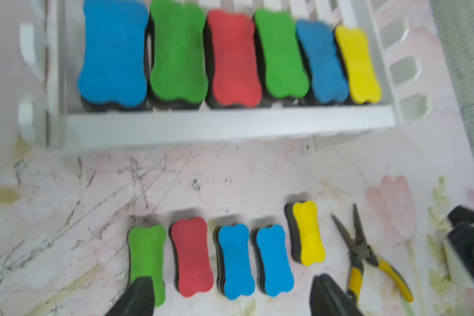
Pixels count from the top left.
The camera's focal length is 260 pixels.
Relative to the camera, the green floor eraser sits at a depth of 26.1 cm.
The TCP must translate sideways to align with the green floor eraser, by 8.3 cm left.
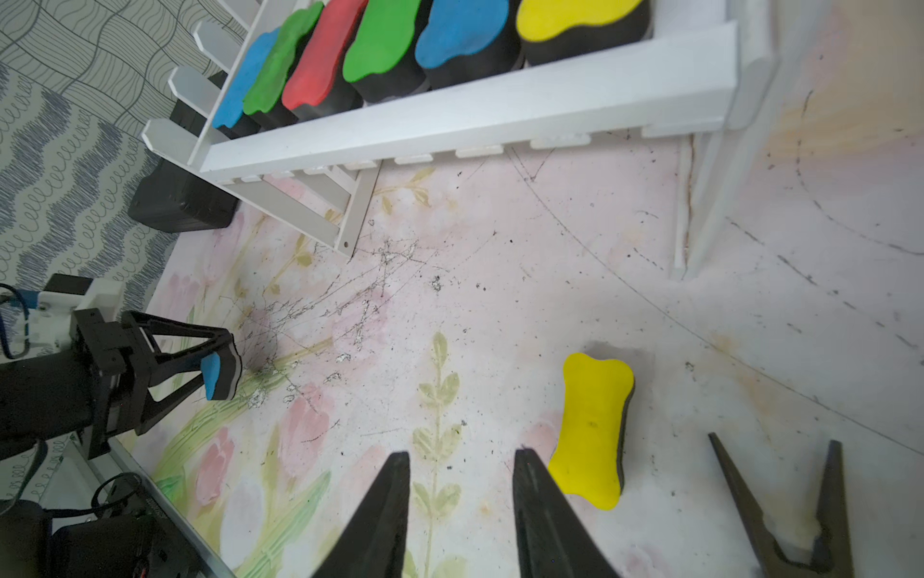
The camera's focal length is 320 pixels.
Relative to the camera, the yellow eraser at (x=594, y=425) sits at a depth of 17.4 cm.
The TCP must translate sideways to align with the yellow eraser at (x=594, y=425), by 7.3 cm right.
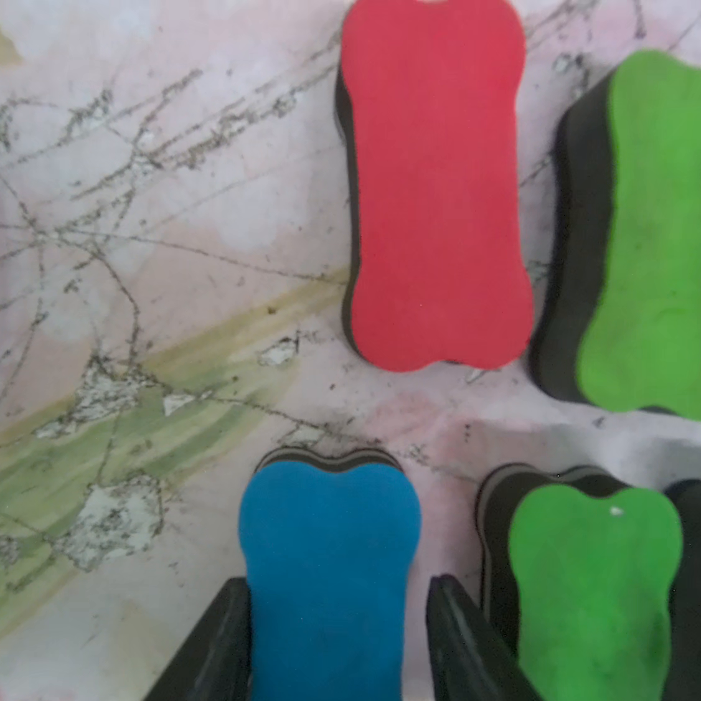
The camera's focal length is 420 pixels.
Relative to the camera, the blue eraser at (x=327, y=583) sits at a depth of 8.7 cm.
The TCP must translate sideways to align with the green eraser at (x=591, y=583), by 5.4 cm right.
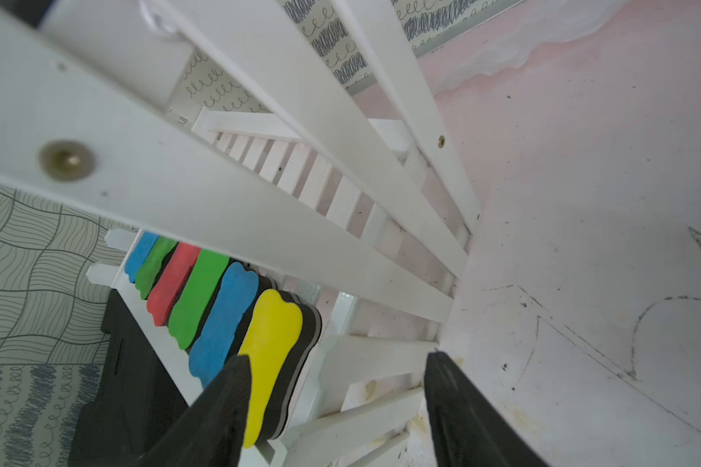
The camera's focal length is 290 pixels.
Relative to the camera, the yellow bone-shaped eraser at (x=274, y=344) sits at a depth of 16.0 cm.
The TCP must translate sideways to align with the yellow bone-shaped eraser at (x=274, y=344), by 3.4 cm left.
